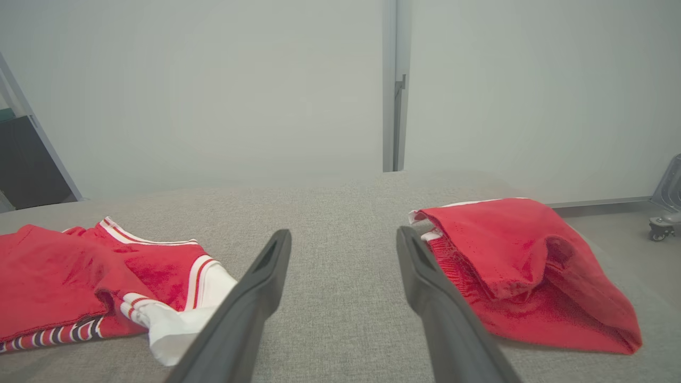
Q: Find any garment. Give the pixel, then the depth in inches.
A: (54, 282), 10 inches
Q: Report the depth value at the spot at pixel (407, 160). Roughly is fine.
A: 32 inches.
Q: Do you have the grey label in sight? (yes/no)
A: No.
